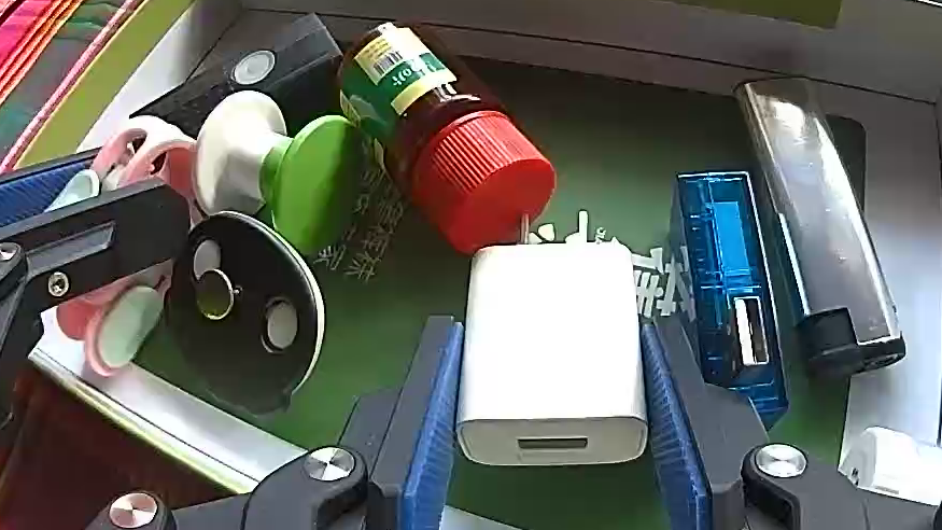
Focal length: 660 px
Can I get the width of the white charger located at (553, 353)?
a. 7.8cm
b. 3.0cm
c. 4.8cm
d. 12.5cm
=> b.
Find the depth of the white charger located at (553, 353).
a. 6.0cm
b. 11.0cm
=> b.
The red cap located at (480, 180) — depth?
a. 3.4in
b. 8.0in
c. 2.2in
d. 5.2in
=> d.
